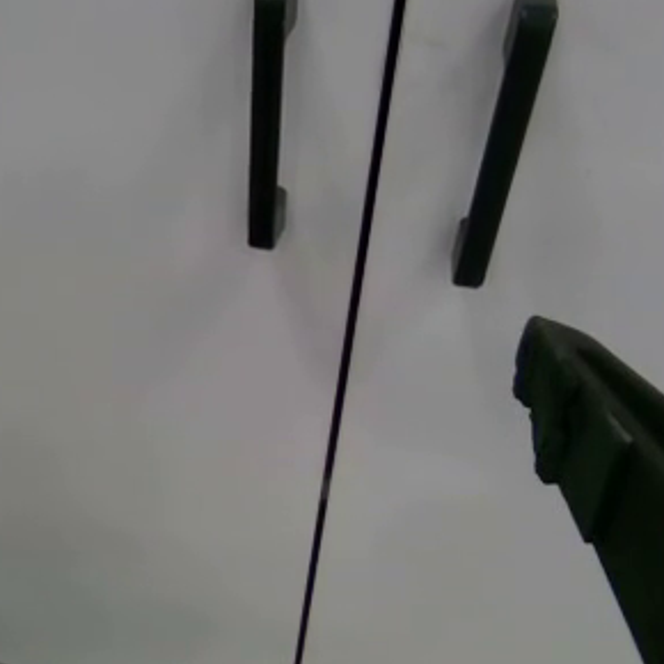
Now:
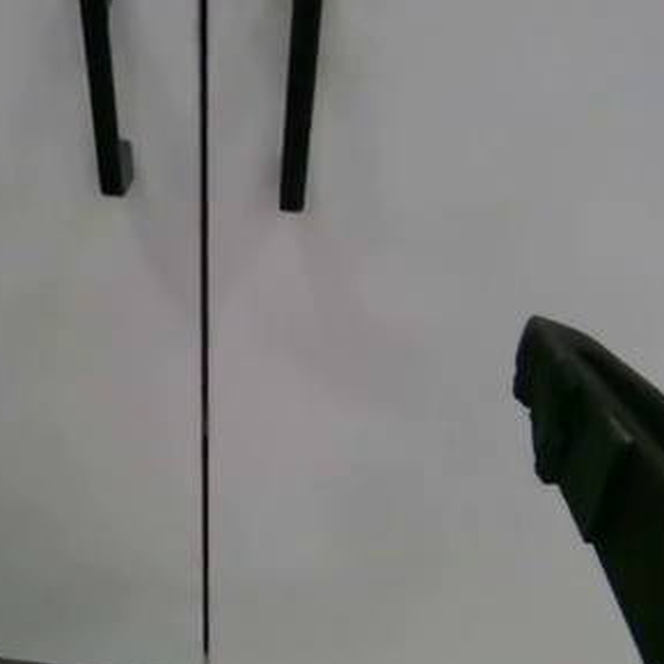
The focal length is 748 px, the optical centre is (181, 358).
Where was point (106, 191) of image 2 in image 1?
[253, 242]
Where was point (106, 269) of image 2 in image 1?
[240, 318]
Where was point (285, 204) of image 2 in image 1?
[459, 279]
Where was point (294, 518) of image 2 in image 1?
[409, 598]
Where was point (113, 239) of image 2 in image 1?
[253, 289]
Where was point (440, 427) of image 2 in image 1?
hidden
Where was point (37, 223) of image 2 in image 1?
[171, 263]
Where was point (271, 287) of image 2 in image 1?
[424, 357]
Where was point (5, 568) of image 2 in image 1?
[90, 601]
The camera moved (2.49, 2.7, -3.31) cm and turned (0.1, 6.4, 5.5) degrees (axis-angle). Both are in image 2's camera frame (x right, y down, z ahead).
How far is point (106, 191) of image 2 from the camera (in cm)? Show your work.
Match in image 1: (253, 242)
Lens distortion: small
With the camera's turn undone = (253, 242) rotated by (-0.1, -6.4, -5.5) degrees = (158, 241)
Disparity in x = 158 - 106 = 52 px
Pixels from centre = 158 - 181 = -23 px
Depth = (focal length × move right - pixels from centre × move ahead) / disparity = (748 × 2.49 - (-23) × (-3.31)) / 52 = (1862.52 - 76.13) / 52 = 1786.39 / 52 = 34.4 cm
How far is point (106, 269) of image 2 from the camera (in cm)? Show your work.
Match in image 1: (240, 318)
Lens distortion: small
With the camera's turn undone = (240, 318) rotated by (-0.1, -6.4, -5.5) degrees = (152, 318)
Disparity in y = 318 - 269 = 49 px
Pixels from centre = 318 - 358 = -40 px
Depth = (focal length × move down - pixels from centre × move ahead) / disparity = (748 × 2.7 - (-40) × (-3.31)) / 49 = (2019.6 - 132.4) / 49 = 1887.2 / 49 = 38.5 cm
